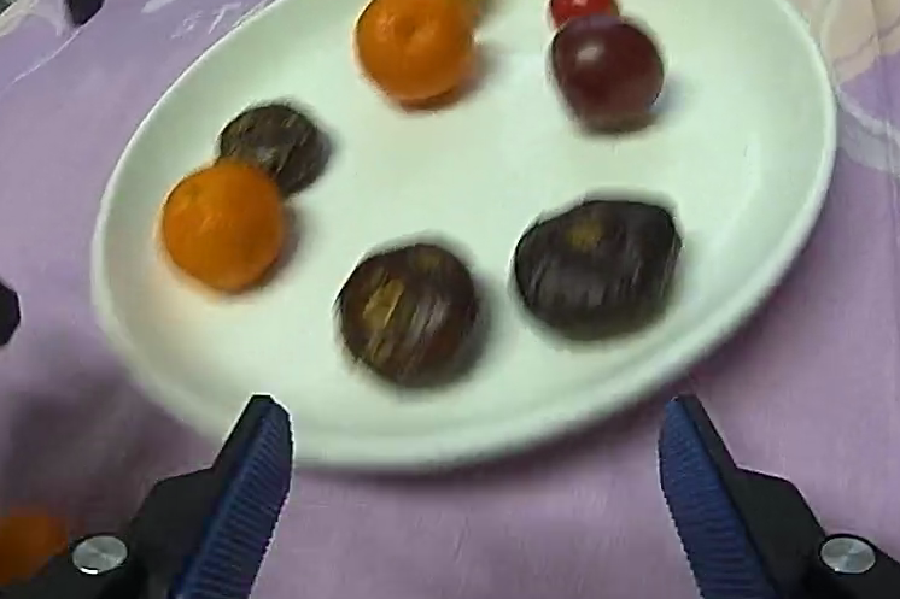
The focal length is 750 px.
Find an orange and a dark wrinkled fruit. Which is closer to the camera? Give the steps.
Orange: at (221, 228), depth ≈ 22.4 cm
Dark wrinkled fruit: at (590, 265), depth ≈ 18.5 cm
Depths: 18.5 < 22.4
Closer to the camera: dark wrinkled fruit
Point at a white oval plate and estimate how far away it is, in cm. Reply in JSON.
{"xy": [737, 146], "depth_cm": 22.7}
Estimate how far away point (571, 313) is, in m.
0.185
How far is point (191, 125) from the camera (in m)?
0.293
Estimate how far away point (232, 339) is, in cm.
22.7
